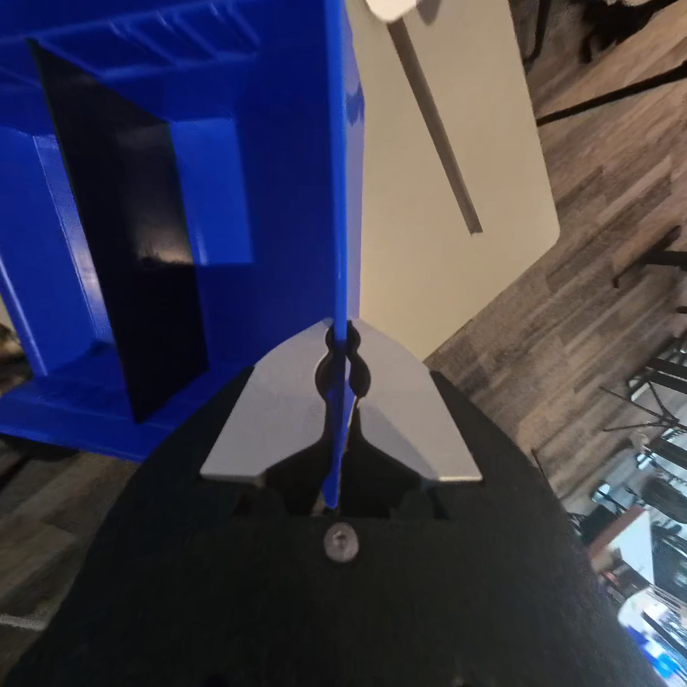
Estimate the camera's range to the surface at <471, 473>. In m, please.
0.065 m

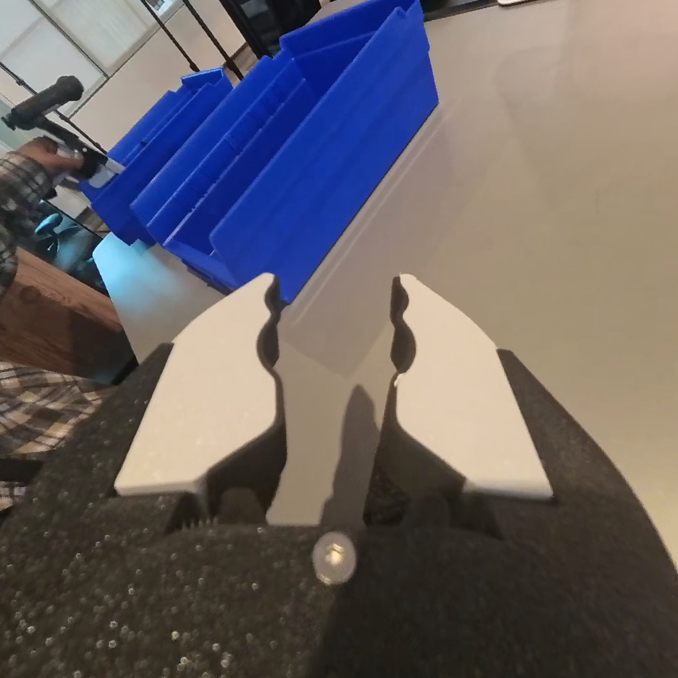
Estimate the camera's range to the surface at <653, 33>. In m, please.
0.259 m

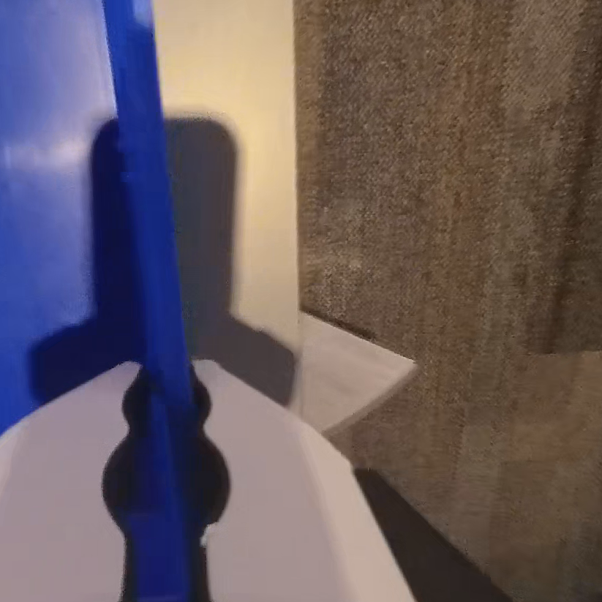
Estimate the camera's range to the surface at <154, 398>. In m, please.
0.129 m

